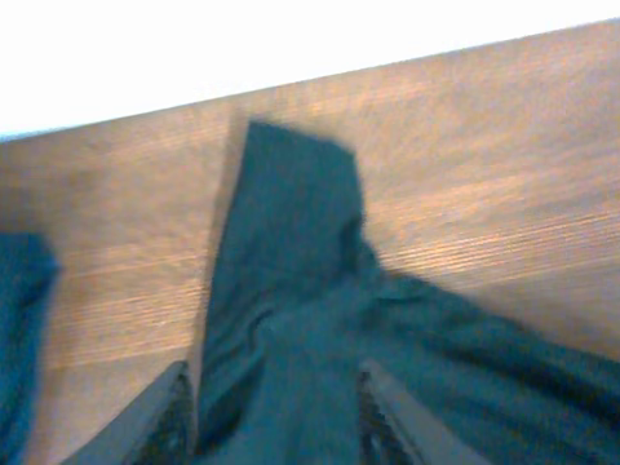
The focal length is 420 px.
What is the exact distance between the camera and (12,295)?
0.20 meters

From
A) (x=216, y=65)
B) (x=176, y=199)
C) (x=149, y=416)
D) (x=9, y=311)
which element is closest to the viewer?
(x=149, y=416)

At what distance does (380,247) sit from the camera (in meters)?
0.25

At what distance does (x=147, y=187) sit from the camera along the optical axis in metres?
0.26

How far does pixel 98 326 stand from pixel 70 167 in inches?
4.07

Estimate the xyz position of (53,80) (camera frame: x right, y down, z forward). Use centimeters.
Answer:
(-14.3, -8.4, 22.1)

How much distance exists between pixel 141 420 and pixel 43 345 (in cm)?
22.5

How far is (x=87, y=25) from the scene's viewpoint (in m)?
0.20

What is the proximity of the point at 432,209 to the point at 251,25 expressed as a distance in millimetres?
146

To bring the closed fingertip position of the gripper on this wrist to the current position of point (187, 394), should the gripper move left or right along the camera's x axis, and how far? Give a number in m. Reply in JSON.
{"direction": "left", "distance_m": 0.019}

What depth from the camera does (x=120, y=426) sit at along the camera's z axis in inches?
2.46

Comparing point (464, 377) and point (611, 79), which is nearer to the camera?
point (464, 377)

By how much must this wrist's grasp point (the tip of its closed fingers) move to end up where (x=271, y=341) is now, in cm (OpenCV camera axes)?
(-1.4, 2.8, 14.4)

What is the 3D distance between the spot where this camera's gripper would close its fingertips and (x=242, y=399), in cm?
15.3

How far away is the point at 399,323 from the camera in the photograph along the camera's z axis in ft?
0.80

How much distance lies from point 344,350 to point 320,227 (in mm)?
72

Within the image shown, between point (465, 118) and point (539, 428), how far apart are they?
0.18m

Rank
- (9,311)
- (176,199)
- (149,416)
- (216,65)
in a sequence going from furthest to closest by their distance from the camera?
1. (176,199)
2. (216,65)
3. (9,311)
4. (149,416)

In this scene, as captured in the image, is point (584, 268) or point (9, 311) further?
point (584, 268)

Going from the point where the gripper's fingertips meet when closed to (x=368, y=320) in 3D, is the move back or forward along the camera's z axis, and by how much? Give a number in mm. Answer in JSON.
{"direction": "forward", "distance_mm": 147}

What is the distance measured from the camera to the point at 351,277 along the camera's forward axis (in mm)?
245

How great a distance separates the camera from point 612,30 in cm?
27.8

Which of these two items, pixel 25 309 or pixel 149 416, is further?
pixel 25 309

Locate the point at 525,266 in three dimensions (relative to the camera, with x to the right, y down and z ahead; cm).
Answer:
(12.5, 2.0, 25.4)

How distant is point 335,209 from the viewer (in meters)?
0.25

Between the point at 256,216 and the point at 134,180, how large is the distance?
8.2 centimetres

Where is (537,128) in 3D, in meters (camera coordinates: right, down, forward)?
(0.139, -0.064, 0.267)
